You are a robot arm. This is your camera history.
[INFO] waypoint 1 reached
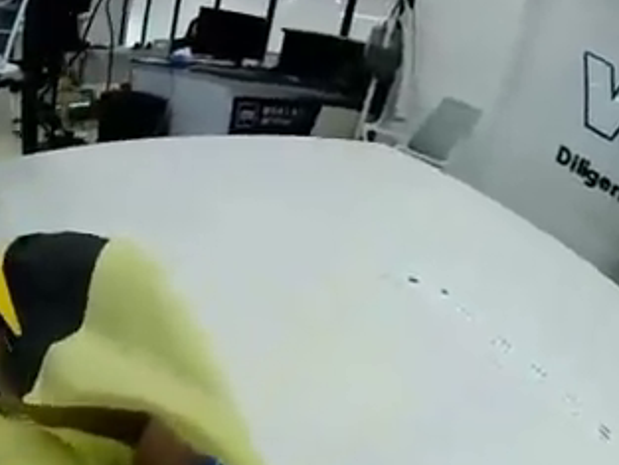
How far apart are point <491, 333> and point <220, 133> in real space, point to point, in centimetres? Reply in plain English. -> Estimated: 195.5 centimeters.
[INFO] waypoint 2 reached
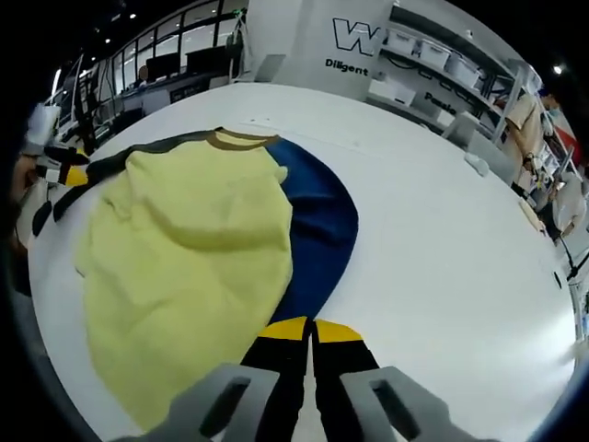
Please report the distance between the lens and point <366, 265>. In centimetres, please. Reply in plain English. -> 17.4 centimeters, roughly.
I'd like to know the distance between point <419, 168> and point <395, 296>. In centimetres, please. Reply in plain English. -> Best guess: 32.2 centimeters.
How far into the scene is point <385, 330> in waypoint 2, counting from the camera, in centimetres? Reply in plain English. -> I'd say 13.3 centimeters.
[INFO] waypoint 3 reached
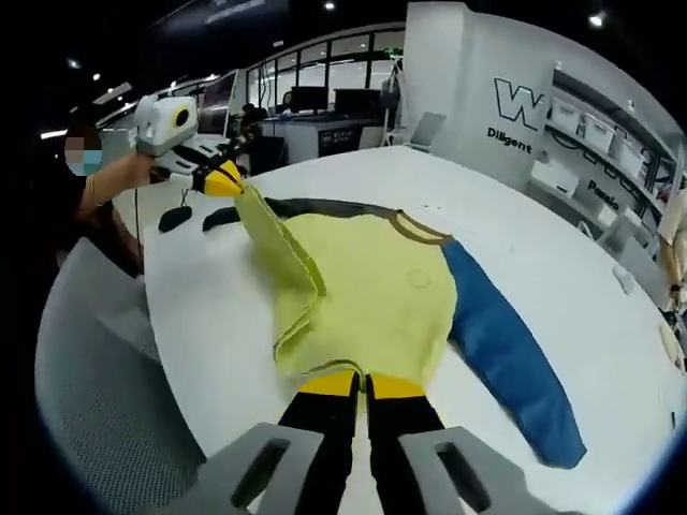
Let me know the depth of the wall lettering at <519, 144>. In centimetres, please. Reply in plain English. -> About 165.5 centimeters from the camera.
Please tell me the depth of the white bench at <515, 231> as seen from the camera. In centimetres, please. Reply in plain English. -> 48.2 centimeters, roughly.
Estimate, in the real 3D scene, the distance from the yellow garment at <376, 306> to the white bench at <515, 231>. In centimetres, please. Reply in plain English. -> Just about 46.5 centimeters.
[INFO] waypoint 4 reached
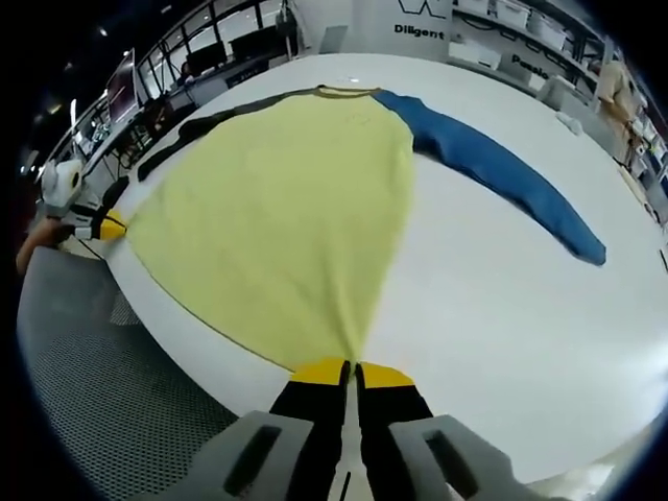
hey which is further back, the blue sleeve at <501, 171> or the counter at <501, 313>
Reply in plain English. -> The blue sleeve is deeper.
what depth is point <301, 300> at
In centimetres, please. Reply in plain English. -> Looks like 14.1 centimeters.
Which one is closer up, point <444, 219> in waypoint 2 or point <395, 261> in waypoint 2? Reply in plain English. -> Pretty sure it's point <395, 261> in waypoint 2.
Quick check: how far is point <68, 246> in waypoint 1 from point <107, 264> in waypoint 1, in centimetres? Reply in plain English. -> Best guess: 3.1 centimeters.
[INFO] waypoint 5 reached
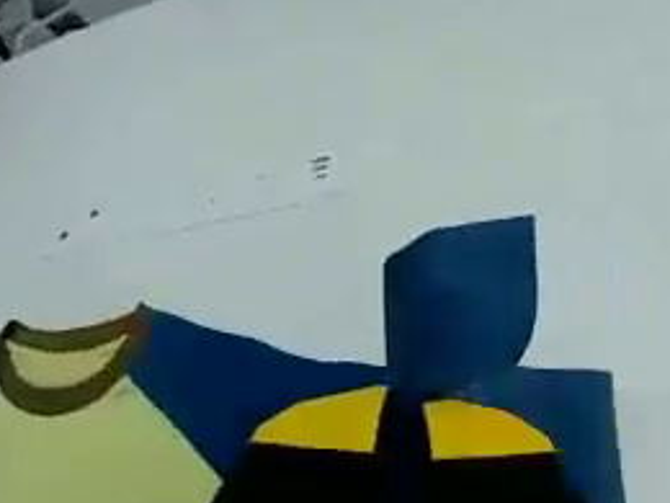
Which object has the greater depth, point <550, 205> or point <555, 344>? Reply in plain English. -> Point <550, 205> is more distant.
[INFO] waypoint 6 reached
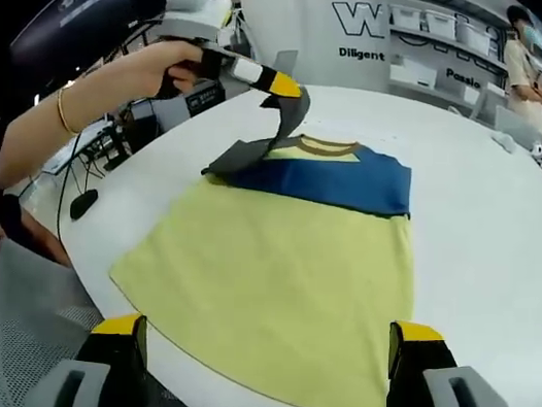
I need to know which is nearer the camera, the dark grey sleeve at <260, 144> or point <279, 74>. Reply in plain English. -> Should be point <279, 74>.
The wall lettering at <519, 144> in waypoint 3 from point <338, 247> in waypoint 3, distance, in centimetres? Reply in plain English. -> approx 252.6 centimeters
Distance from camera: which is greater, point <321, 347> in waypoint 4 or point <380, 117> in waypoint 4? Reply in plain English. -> Probably point <380, 117> in waypoint 4.
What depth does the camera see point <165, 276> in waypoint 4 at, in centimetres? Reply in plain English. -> That's 15.9 centimeters.
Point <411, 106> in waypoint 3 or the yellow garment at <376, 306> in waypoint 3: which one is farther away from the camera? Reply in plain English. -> The farther one is point <411, 106> in waypoint 3.
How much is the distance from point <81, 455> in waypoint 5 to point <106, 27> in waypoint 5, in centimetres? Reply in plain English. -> I get 81.2 centimeters.
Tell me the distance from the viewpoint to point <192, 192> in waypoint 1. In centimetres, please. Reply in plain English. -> 46.4 centimeters.
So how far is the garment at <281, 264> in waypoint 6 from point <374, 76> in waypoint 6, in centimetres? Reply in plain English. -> Looks like 264.1 centimeters.
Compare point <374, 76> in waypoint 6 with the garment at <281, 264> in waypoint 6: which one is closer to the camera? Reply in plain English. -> The garment at <281, 264> in waypoint 6 is in front.
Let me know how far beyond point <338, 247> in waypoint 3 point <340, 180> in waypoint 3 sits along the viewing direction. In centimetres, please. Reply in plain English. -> Roughly 23.3 centimeters.
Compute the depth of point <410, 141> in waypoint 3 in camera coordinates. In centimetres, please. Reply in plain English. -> I'd say 202.6 centimeters.
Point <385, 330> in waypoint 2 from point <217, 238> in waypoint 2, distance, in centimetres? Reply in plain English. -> Estimated: 16.3 centimeters.
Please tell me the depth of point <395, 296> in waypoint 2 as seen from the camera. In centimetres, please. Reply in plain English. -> Roughly 15.4 centimeters from the viewpoint.
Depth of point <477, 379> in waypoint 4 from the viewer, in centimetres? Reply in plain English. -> Estimated at 10.6 centimeters.
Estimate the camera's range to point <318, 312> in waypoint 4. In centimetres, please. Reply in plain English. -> Its depth is about 13.5 centimeters.
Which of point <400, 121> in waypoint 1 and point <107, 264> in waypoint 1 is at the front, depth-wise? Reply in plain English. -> Point <107, 264> in waypoint 1 is closest.
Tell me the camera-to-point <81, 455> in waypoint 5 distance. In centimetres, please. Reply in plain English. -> Roughly 27.5 centimeters from the viewpoint.
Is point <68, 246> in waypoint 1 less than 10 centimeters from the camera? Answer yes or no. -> no
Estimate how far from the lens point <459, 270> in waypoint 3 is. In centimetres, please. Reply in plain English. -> That's 34.3 centimeters.
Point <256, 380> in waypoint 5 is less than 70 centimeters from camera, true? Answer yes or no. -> yes
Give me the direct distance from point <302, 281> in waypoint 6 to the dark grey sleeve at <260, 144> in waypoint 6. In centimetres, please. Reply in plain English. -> Somewhere around 32.4 centimeters.
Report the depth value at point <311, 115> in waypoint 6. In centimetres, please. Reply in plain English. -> I'd say 59.2 centimeters.
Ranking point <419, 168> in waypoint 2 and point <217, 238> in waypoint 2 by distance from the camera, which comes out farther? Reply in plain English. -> Point <419, 168> in waypoint 2 is farther.
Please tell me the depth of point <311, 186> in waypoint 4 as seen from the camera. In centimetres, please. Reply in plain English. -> Depth: 19.2 centimeters.
